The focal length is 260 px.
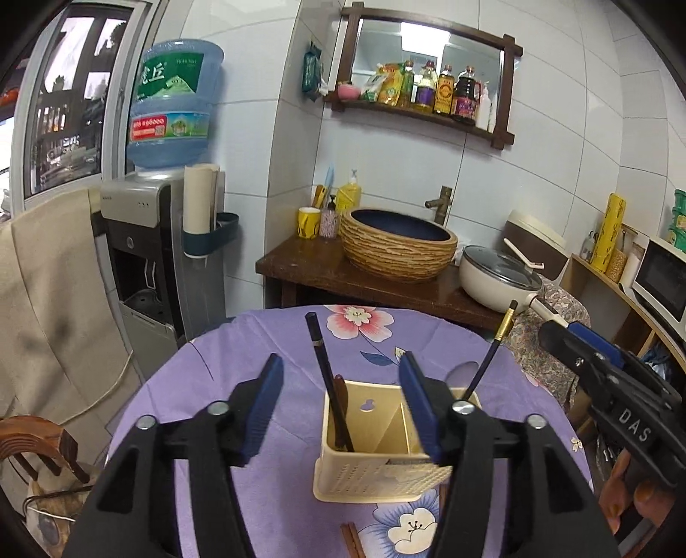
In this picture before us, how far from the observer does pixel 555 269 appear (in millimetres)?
760

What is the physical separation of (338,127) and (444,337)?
898mm

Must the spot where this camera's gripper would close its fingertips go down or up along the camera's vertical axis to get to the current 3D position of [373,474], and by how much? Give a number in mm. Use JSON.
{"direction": "down", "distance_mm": 119}

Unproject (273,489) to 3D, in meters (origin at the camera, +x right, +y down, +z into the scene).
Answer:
(-0.079, 0.230, 0.231)

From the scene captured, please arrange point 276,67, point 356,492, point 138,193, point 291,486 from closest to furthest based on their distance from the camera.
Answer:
1. point 356,492
2. point 291,486
3. point 138,193
4. point 276,67

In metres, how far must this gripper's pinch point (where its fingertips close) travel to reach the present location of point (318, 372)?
0.299

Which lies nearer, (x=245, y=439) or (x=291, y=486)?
(x=245, y=439)

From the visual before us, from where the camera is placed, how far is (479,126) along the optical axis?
737 millimetres

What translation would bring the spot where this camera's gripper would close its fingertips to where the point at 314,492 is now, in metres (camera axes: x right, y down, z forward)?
(-0.032, 0.199, 0.105)

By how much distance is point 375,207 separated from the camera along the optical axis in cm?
96.4

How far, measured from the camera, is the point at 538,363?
0.629m

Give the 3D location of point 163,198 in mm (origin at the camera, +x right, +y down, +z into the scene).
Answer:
(-425, -215, 492)

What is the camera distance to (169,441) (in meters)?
0.058

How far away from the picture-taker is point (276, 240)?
2.833ft

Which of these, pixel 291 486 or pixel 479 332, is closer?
pixel 291 486

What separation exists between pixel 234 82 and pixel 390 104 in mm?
549

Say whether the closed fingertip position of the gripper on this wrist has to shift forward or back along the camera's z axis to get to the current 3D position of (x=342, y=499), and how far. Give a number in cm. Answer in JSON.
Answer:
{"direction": "forward", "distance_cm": 9.8}

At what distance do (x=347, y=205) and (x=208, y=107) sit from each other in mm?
637

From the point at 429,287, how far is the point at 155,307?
87.7 centimetres

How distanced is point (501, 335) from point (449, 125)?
940 millimetres

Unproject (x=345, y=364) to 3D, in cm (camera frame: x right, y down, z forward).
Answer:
(0.6, 12.8, 43.7)

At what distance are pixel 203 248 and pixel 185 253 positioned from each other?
0.060 metres

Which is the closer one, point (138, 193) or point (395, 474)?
point (395, 474)

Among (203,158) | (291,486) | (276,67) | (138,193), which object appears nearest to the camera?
(291,486)

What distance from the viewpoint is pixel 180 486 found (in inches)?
7.74

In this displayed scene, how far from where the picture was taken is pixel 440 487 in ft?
0.820

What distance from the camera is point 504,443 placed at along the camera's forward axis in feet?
0.183
